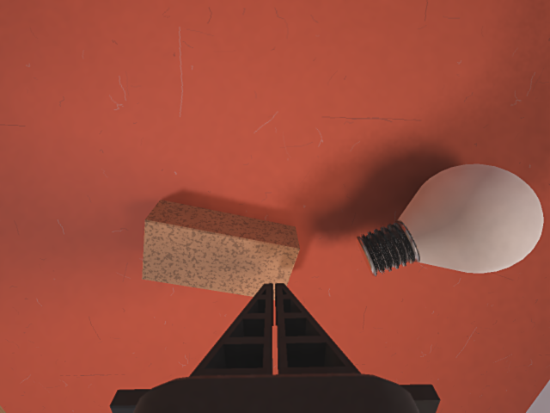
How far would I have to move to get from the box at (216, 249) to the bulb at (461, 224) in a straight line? About 12.6 cm.
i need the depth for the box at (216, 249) Close to 15.9 cm.
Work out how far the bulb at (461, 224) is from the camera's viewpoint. Roughly 13.1 cm.
